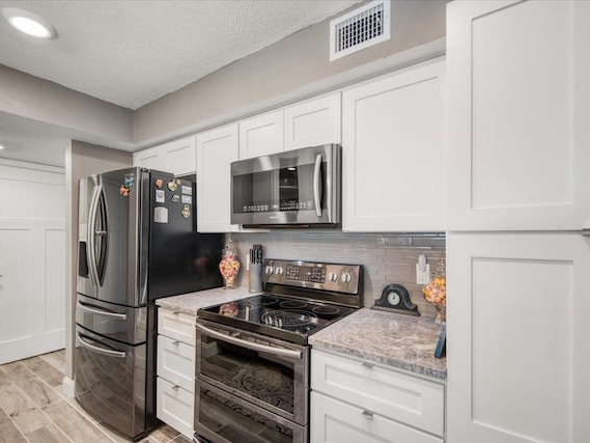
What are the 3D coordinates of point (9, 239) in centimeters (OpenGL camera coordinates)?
(-302, -19, -332)

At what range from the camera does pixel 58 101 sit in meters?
2.34

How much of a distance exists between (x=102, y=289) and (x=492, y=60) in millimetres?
2583

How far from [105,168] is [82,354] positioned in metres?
1.60

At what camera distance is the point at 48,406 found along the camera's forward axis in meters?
2.47

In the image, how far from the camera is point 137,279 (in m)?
2.04

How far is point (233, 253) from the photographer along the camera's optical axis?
2.54 meters

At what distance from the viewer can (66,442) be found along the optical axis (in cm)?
203

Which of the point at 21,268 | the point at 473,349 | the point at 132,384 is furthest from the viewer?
the point at 21,268

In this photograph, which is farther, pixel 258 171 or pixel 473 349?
pixel 258 171

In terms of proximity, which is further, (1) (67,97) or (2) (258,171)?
(1) (67,97)

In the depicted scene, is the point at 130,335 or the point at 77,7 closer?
the point at 77,7

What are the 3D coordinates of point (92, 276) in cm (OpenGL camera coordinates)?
(-149, -41, -231)

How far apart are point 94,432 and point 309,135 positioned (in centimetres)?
244

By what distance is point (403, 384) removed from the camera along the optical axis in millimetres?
1173

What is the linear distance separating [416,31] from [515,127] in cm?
71

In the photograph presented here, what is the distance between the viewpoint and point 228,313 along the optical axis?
5.77 feet

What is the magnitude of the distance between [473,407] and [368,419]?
42 centimetres

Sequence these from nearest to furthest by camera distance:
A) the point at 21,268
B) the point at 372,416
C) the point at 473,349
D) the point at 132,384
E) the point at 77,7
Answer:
the point at 473,349
the point at 372,416
the point at 77,7
the point at 132,384
the point at 21,268

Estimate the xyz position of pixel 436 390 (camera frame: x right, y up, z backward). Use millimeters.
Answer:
(510, -610, -1106)

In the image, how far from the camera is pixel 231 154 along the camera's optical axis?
7.16 ft

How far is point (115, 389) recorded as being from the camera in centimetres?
212

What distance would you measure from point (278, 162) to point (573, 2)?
1.35 metres
